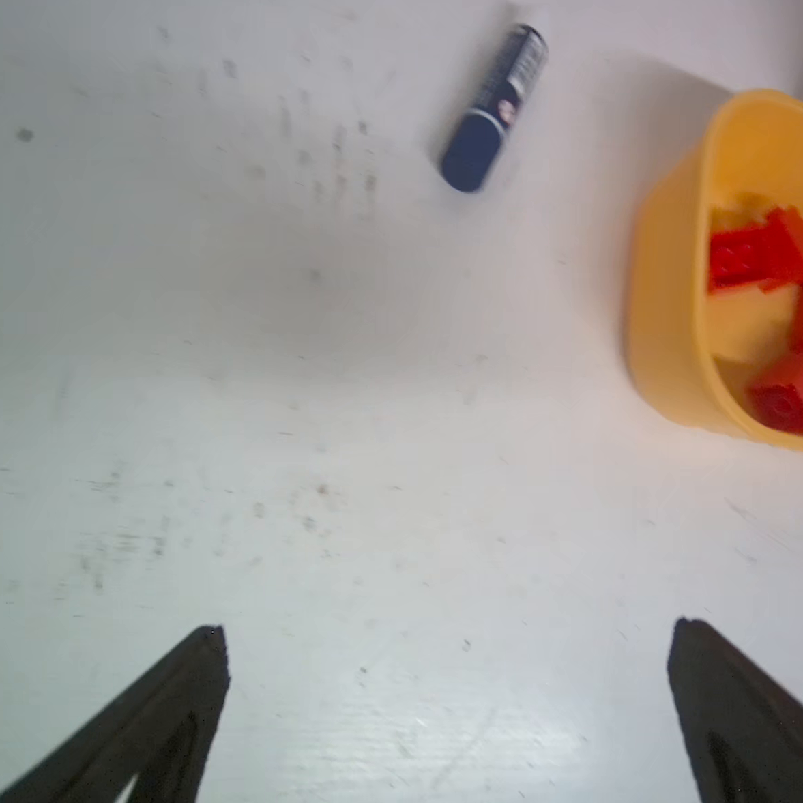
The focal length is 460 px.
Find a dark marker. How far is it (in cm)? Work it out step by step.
Position in the image: (493, 108)
Opposite edges: (453, 188), (534, 26)
Span in pixels = sqrt((534 - 453)^2 + (188 - 26)^2) = 181 px
True span ≈ 8.7 cm
Depth = focal length * true span / span in pixels = 460 * 8.7 / 181 = 22.1 cm
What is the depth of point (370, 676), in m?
0.21
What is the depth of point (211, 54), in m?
0.21
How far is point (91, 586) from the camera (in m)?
0.18
